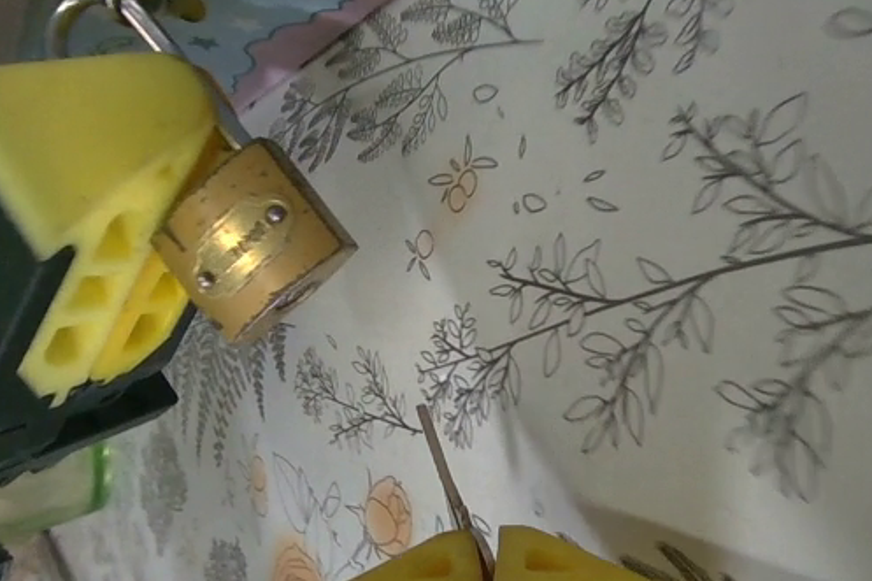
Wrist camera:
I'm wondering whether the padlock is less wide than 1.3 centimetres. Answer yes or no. no
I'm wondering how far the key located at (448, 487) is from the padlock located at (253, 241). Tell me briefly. Roughly 5.6 centimetres in a straight line.
